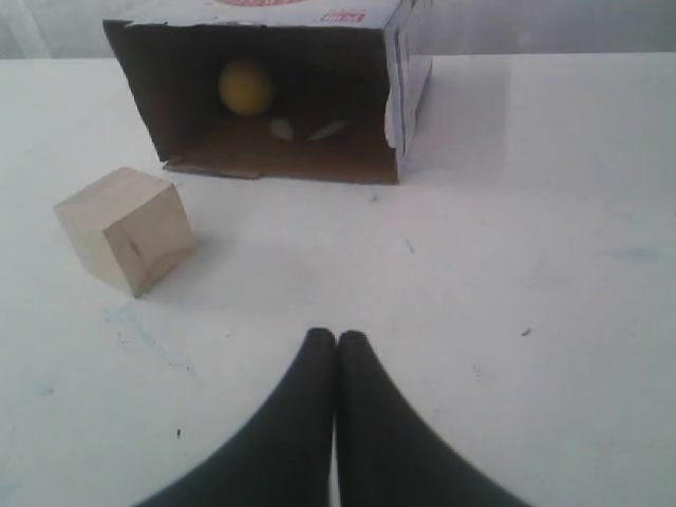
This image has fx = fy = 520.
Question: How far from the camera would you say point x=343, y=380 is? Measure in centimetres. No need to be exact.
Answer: 9

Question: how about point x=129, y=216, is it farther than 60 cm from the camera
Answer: No

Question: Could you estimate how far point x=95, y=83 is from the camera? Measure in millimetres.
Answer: 734

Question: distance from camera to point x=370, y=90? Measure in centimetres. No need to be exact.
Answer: 60

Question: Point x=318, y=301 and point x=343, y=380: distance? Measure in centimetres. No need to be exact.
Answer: 26

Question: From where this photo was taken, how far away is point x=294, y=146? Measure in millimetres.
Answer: 520

